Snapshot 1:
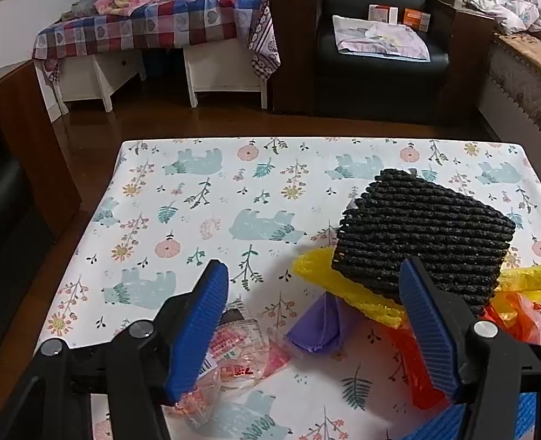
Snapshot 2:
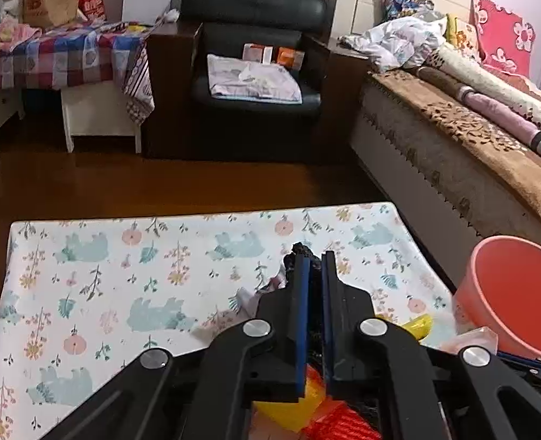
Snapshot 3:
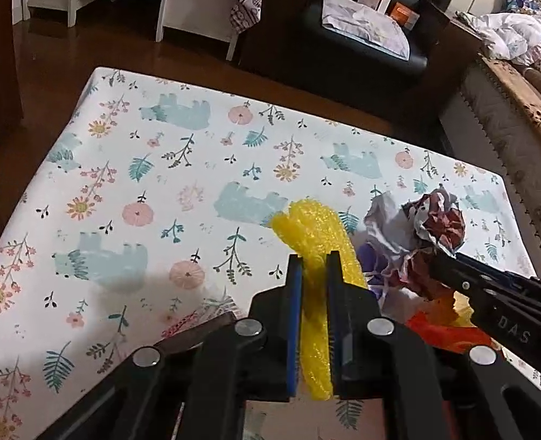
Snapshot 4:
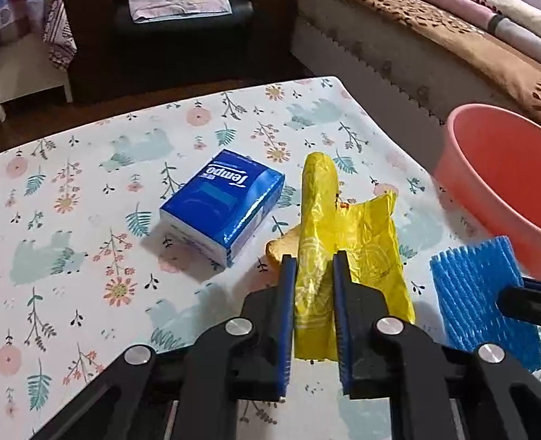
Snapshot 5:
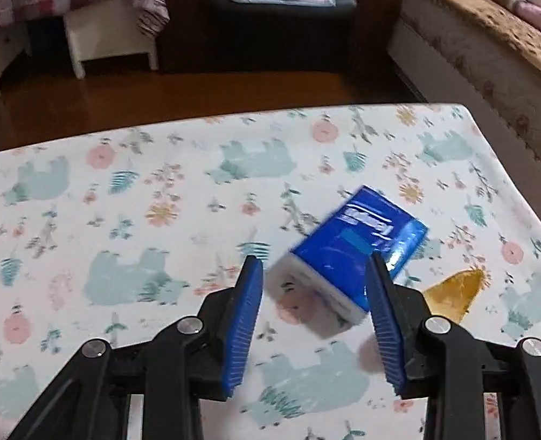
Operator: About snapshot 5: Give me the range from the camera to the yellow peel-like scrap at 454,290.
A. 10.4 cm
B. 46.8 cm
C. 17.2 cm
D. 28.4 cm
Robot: C. 17.2 cm
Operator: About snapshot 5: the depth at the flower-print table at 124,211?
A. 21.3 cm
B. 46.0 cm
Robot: A. 21.3 cm
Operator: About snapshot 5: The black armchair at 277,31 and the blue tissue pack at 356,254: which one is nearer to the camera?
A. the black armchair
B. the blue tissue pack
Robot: B. the blue tissue pack
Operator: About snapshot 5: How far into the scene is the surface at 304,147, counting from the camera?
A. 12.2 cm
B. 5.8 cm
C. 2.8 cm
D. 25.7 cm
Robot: D. 25.7 cm
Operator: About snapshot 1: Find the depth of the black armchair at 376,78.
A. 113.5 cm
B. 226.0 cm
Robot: A. 113.5 cm
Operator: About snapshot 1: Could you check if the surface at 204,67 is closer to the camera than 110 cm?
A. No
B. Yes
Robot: A. No
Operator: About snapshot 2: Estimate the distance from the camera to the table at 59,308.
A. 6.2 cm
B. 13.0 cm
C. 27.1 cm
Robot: C. 27.1 cm
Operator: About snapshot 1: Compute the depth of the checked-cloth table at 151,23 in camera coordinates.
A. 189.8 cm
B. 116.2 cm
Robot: B. 116.2 cm
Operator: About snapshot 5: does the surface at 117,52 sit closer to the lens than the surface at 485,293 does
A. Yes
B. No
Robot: B. No
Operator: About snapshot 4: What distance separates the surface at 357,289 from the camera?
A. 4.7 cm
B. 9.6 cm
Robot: B. 9.6 cm
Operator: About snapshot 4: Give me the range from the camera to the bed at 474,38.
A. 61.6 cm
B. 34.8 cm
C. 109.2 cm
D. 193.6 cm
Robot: A. 61.6 cm
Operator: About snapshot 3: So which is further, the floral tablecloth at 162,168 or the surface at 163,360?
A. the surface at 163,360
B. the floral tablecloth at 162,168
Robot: B. the floral tablecloth at 162,168
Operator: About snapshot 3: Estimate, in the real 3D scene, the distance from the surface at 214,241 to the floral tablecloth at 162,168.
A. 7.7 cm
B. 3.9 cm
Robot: A. 7.7 cm
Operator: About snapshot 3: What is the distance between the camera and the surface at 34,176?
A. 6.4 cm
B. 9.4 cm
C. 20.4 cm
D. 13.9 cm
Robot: C. 20.4 cm
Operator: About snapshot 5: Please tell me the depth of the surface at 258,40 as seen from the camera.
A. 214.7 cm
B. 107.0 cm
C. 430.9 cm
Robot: B. 107.0 cm
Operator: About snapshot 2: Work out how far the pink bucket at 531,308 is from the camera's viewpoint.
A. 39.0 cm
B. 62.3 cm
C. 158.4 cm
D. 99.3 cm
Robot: A. 39.0 cm
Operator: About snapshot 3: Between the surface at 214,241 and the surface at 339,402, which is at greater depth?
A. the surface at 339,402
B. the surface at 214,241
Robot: B. the surface at 214,241
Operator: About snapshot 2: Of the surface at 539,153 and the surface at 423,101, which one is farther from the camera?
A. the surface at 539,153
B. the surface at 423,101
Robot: B. the surface at 423,101
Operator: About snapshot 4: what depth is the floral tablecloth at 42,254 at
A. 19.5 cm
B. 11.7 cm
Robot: A. 19.5 cm
